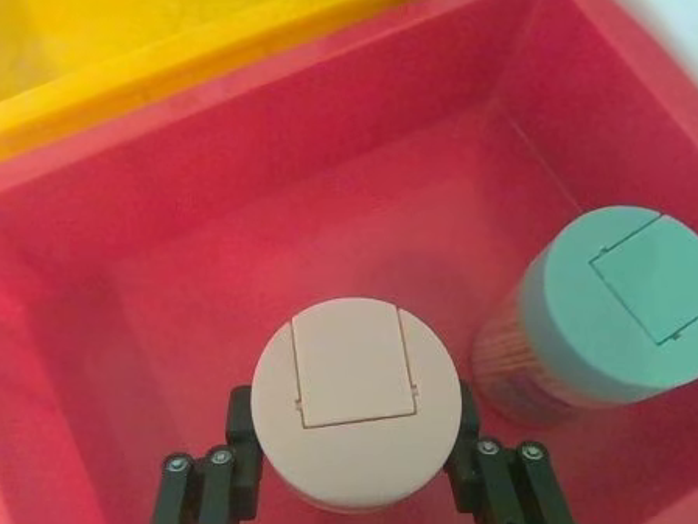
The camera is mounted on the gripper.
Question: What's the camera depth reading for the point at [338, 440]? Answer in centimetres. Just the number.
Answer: 14.3

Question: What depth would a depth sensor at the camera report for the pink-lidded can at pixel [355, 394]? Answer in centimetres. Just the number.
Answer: 14.8

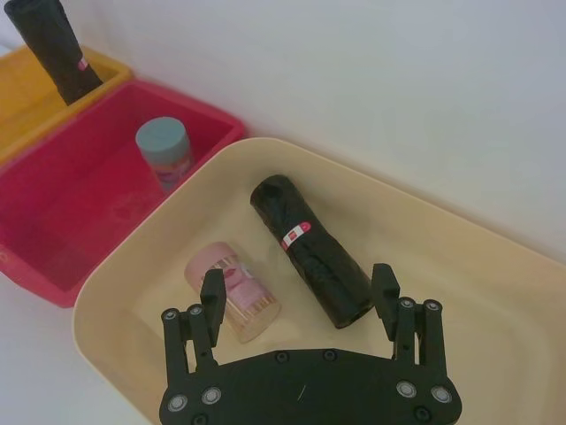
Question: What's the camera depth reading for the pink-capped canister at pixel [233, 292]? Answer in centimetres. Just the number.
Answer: 29.5

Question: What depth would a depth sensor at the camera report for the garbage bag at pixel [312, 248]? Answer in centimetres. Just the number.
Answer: 31.3

